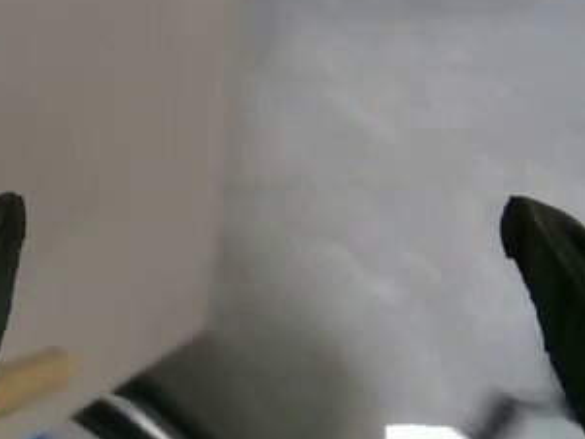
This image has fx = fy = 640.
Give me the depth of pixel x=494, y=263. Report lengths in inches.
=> around 29.7 inches
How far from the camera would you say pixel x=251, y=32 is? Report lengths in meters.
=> around 0.777 meters
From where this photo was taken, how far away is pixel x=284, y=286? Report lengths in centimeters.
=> around 75.6 centimeters
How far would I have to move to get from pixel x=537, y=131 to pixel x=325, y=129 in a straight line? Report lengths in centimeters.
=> around 23.8 centimeters
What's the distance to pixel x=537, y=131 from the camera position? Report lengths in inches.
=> around 29.9 inches
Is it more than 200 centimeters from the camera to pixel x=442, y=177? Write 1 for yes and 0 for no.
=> 0
